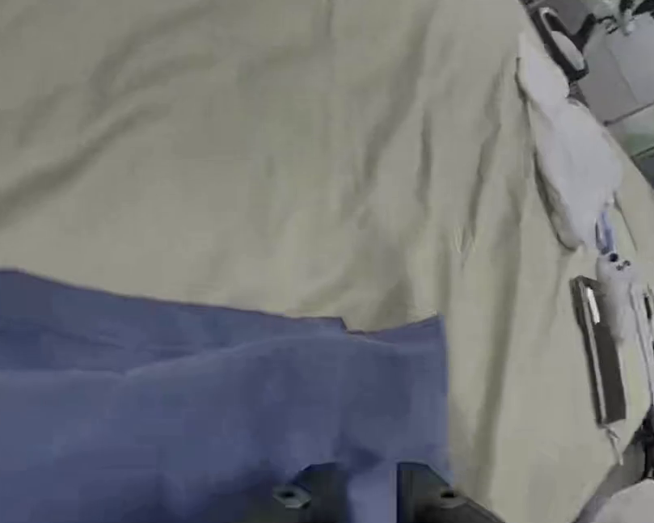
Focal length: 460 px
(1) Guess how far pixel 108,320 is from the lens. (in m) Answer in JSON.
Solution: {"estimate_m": 0.148}
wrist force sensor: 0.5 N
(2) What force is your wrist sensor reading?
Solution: 0.5 N
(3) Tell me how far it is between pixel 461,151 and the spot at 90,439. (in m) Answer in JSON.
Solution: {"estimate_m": 0.337}
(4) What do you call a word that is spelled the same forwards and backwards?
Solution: A word that reads the same in both directions is called a palindrome.
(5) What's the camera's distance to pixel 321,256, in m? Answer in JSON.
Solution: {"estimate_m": 0.229}
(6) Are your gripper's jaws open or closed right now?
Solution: They look open.
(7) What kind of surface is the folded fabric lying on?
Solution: It is lying on what looks like a bed covered with a wrinkled, pale yellow-green sheet.
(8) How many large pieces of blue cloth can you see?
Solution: I can see one large piece of blue cloth.
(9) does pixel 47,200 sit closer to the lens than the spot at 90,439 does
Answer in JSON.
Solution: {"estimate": false}
